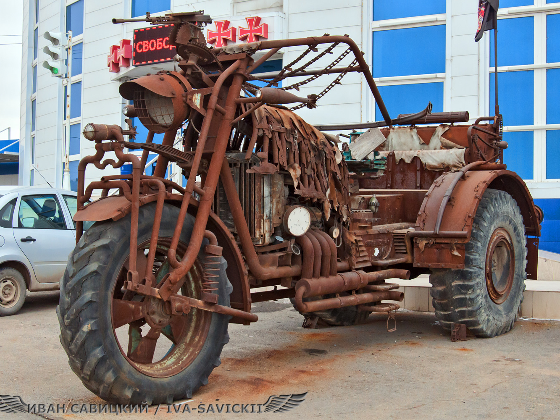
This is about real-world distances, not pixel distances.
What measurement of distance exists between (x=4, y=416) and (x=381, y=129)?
583cm

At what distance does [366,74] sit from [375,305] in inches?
95.5

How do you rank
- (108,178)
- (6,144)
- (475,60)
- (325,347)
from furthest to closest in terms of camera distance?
(6,144) → (475,60) → (325,347) → (108,178)

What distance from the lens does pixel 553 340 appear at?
6141 millimetres

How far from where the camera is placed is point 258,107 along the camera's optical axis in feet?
15.5

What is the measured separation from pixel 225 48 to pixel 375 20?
987 cm

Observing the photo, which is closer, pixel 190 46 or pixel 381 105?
pixel 190 46

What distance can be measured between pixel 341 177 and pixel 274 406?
8.02ft

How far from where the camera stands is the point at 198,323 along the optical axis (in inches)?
169

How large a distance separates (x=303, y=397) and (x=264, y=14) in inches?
469

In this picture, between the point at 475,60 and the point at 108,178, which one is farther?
the point at 475,60

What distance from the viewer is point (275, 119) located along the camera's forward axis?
16.7 ft

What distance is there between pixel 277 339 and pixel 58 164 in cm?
1791

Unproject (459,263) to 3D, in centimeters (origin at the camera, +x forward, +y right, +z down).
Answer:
(598, 176, 52)

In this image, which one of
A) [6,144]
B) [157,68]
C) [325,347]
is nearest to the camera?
[325,347]

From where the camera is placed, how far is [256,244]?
4.87m

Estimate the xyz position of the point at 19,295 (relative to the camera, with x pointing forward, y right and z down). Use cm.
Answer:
(816, -345, 114)

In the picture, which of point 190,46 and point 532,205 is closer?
point 190,46

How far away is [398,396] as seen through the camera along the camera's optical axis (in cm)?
424

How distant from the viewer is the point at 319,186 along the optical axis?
5386mm

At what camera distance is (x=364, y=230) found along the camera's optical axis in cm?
591

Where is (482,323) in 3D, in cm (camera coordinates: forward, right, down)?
(613, 204, 114)

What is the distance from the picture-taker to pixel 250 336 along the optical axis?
256 inches
